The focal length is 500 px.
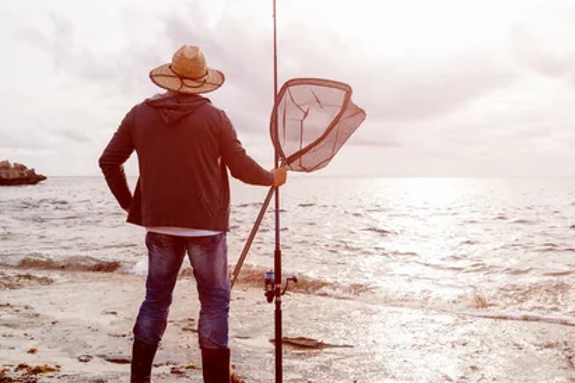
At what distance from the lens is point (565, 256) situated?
14789mm

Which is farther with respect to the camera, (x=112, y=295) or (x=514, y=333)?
(x=112, y=295)

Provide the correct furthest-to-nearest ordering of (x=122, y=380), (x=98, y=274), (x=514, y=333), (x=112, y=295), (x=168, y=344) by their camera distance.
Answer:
(x=98, y=274), (x=112, y=295), (x=514, y=333), (x=168, y=344), (x=122, y=380)

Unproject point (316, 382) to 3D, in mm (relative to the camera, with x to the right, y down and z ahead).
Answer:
(259, 1684, 4386)

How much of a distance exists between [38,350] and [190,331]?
169 cm

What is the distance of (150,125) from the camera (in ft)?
11.5

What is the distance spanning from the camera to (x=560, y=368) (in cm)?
513

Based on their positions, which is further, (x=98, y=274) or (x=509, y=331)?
(x=98, y=274)

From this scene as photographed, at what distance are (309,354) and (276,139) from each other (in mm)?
2550

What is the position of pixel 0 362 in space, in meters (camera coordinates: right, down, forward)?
(-2.68, 1.60, 4.67)

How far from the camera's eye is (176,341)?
5640 mm

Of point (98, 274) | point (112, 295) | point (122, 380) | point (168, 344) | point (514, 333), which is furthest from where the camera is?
point (98, 274)

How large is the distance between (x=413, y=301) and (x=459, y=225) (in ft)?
59.6

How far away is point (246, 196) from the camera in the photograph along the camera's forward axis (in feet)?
236

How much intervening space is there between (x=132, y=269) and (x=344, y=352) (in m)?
7.81

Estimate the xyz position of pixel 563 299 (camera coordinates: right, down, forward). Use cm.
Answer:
(523, 205, 937)

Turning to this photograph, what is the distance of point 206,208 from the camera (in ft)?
11.2

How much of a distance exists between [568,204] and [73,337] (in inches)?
1982

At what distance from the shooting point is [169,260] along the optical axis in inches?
141

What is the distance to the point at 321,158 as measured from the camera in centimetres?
405

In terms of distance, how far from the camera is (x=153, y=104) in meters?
3.50

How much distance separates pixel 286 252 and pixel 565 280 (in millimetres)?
7446

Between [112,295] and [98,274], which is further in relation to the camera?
[98,274]
